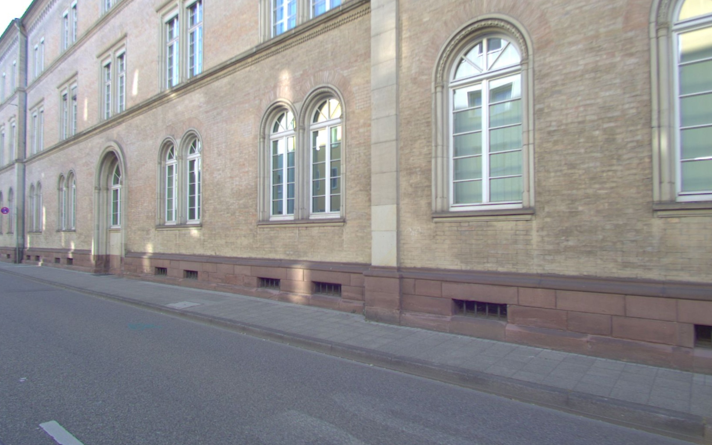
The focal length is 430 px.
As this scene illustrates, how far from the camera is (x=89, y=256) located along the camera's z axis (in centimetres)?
1723

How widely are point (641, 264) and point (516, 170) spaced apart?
2241 millimetres

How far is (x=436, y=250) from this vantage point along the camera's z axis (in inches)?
274

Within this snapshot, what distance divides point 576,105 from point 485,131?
131 centimetres

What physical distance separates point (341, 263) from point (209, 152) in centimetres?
559

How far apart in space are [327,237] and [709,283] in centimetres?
592

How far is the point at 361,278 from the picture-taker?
817 centimetres

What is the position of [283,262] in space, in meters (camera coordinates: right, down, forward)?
(-1.65, 0.88, 9.72)

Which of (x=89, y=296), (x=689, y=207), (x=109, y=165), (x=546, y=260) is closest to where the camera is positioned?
(x=689, y=207)

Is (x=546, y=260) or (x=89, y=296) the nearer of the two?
(x=546, y=260)

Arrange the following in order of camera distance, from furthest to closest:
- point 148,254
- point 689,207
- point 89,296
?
point 148,254, point 89,296, point 689,207

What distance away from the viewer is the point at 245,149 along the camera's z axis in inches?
421

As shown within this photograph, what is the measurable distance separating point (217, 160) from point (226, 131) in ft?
2.65

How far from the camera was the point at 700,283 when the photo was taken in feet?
16.2

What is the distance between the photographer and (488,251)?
6438 millimetres

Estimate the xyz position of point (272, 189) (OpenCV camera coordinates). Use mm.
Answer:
(-2024, -770, 10376)

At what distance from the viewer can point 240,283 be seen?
10537mm

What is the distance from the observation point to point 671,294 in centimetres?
505

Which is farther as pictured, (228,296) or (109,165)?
(109,165)

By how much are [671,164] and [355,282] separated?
5.06 metres

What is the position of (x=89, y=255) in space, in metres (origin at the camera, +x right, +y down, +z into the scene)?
(-11.02, 1.32, 17.21)

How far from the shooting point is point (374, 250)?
26.6 ft

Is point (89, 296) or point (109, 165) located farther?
point (109, 165)
